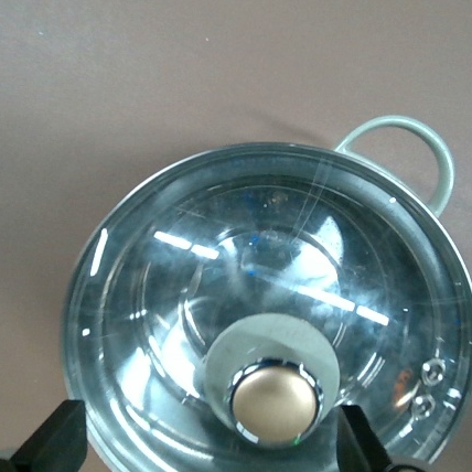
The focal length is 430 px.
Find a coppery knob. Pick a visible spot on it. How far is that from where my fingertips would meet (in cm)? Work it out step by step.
Where the fingertips would meet: at (212, 426), depth ≈ 16.4 cm
Coppery knob: at (275, 403), depth ≈ 18.7 cm
Forward = object depth − fingertip depth = 18.7 − 16.4 = 2.3 cm
Right of the fingertips ≈ 2.6 cm
Down from the fingertips ≈ -0.2 cm
Distance = √(forward² + right² + down²) = √(2.3² + 2.6² + (-0.2)²) = 3.5 cm
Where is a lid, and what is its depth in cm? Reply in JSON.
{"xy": [214, 271], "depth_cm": 33.2}
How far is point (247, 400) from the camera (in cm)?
18.8
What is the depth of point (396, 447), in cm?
25.1
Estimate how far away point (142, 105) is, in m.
0.351
